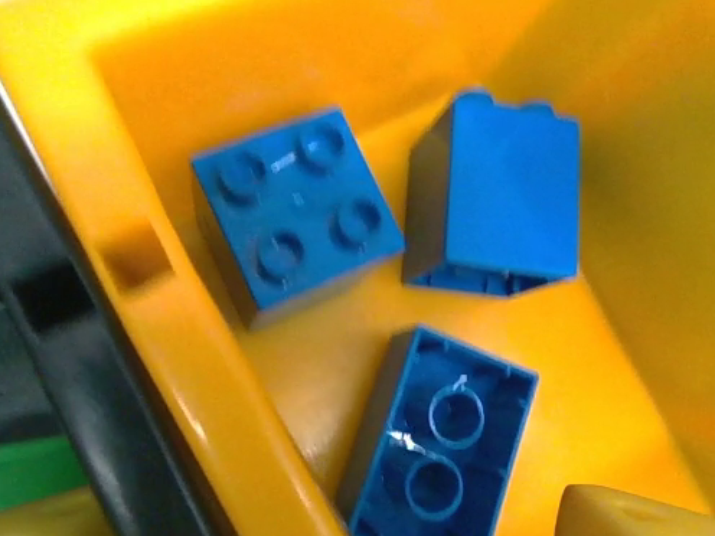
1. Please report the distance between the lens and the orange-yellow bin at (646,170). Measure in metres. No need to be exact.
I'd say 0.13 metres.
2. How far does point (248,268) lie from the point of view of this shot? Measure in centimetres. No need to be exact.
It's 11 centimetres away.
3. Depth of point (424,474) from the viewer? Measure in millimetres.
123 millimetres or so.
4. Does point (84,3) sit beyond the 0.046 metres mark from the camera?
Yes
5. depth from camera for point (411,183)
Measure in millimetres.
Looks like 150 millimetres.
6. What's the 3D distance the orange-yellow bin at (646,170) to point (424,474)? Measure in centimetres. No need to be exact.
My estimate is 9 centimetres.
